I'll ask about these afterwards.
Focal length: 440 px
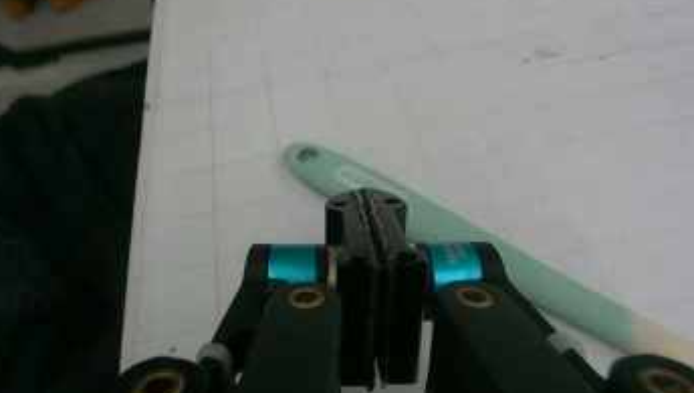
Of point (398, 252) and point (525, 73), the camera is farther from point (525, 73).
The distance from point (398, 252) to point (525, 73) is 128 mm.
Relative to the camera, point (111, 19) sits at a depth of 1419 mm.
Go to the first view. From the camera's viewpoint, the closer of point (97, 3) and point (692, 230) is point (692, 230).
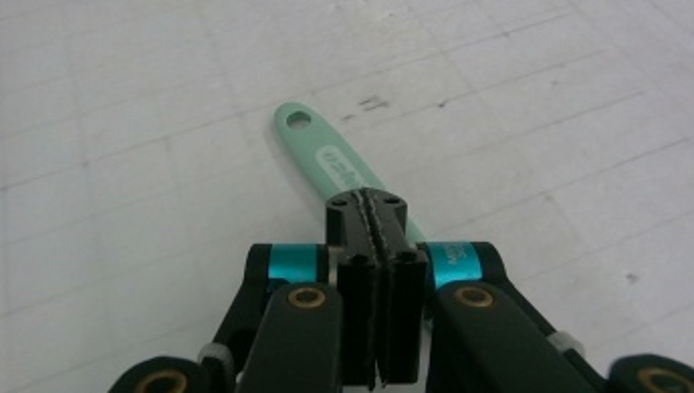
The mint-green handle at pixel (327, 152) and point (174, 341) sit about 64 mm from each other.
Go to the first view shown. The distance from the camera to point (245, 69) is 185 mm.
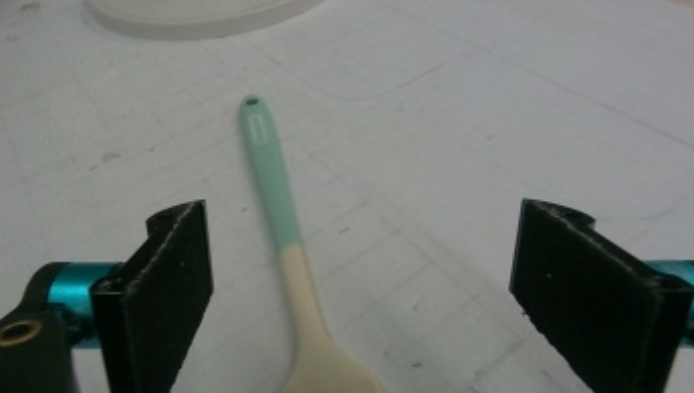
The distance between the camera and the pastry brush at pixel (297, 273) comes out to 161 mm.
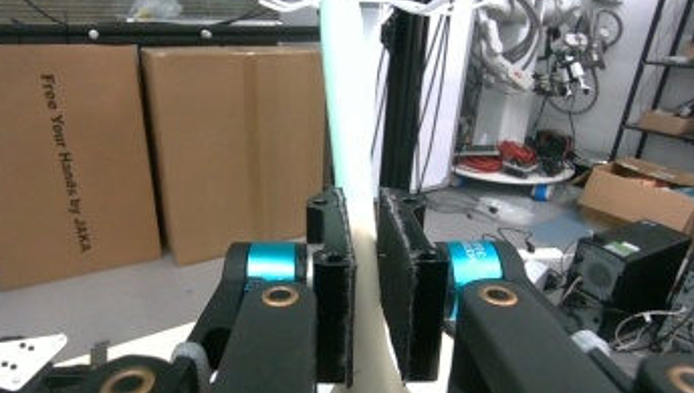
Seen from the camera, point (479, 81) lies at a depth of 2759 mm.
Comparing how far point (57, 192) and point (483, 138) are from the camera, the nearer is point (57, 192).
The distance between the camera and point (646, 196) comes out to 2234 mm.
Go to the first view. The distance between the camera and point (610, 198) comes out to 138 mm.
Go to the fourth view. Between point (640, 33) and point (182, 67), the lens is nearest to point (182, 67).
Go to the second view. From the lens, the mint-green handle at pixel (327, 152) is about 126 mm away.
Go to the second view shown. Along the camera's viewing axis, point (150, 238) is 113 mm out.
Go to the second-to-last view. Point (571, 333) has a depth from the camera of 85 mm.
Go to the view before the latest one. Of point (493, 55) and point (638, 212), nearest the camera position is point (638, 212).
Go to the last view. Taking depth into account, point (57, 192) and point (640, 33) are 3164 mm apart.
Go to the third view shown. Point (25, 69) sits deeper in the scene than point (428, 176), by 80 mm.
